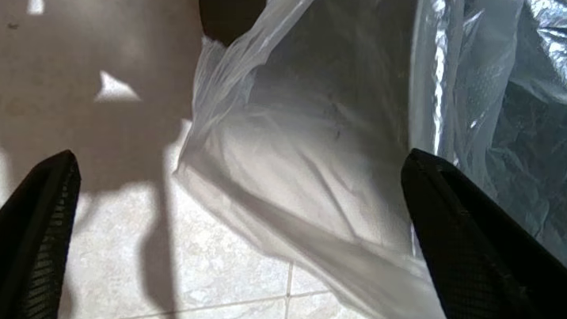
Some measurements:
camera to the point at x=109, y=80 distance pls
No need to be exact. 37 centimetres
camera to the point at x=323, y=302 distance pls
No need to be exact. 52 centimetres
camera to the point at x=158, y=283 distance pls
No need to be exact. 44 centimetres
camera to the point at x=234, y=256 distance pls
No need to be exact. 46 centimetres
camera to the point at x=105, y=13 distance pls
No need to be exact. 36 centimetres
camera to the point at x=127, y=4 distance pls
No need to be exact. 36 centimetres
